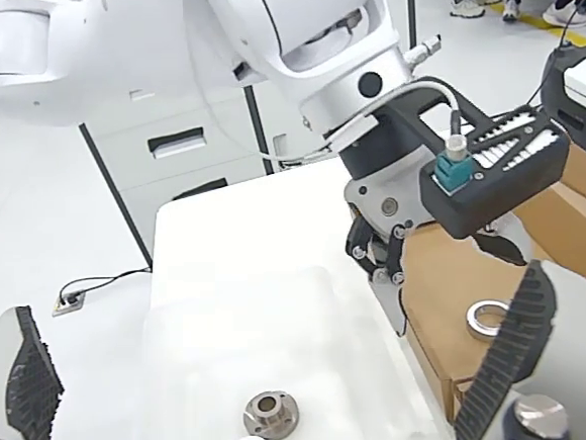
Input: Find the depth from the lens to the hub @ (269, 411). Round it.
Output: 19 inches.
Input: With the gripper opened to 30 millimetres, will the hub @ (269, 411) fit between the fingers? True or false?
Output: False.
